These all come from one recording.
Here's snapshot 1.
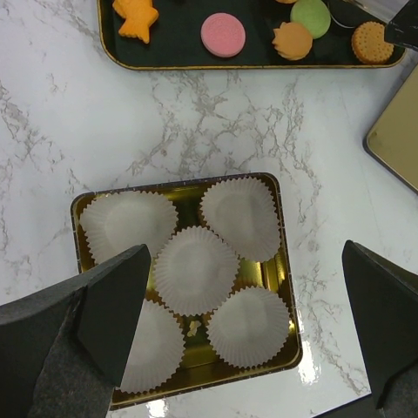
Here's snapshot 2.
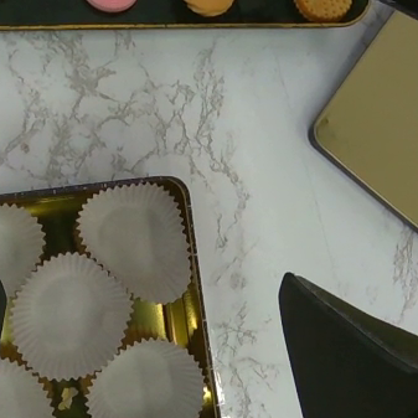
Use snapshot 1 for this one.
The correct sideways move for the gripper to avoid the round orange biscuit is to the left.
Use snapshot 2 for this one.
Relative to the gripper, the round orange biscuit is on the right.
